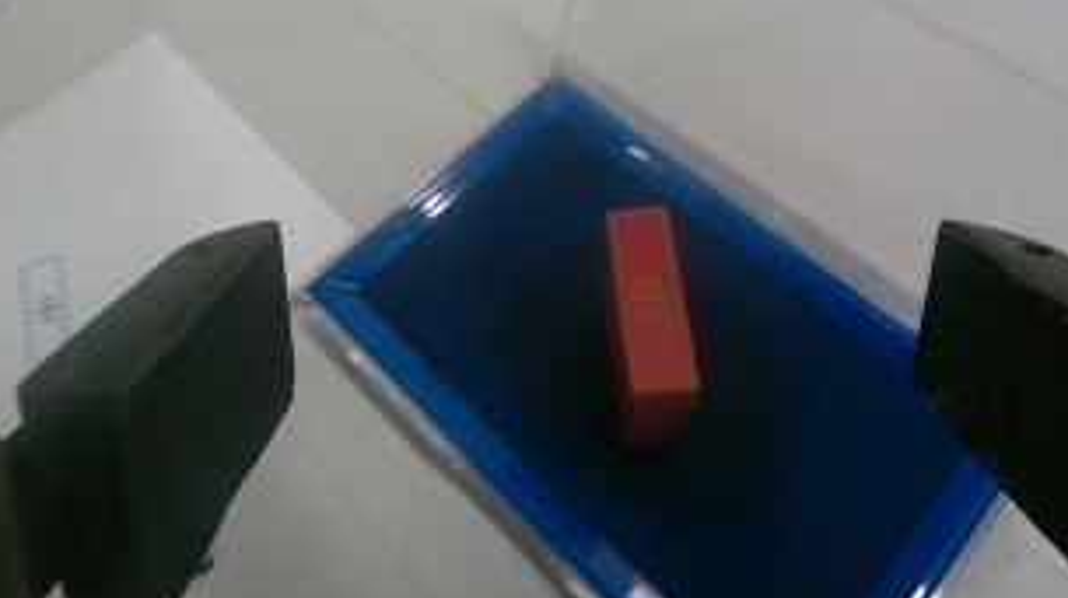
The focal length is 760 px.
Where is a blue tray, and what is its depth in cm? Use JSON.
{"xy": [796, 522], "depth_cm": 14.2}
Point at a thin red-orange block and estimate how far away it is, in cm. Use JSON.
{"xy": [656, 368], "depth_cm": 11.7}
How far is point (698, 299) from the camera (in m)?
0.17
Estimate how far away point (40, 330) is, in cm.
18.7
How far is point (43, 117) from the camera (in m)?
0.22
